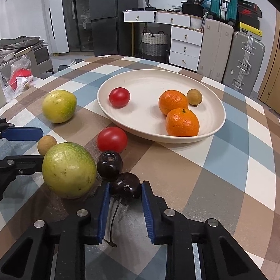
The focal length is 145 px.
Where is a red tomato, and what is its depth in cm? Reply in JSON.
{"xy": [111, 139], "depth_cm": 15.3}
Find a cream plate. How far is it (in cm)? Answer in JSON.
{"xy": [141, 82], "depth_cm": 27.9}
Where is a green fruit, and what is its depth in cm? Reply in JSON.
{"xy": [69, 170], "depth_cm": 10.5}
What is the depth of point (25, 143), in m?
0.190
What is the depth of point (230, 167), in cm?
15.7
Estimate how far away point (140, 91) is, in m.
0.263
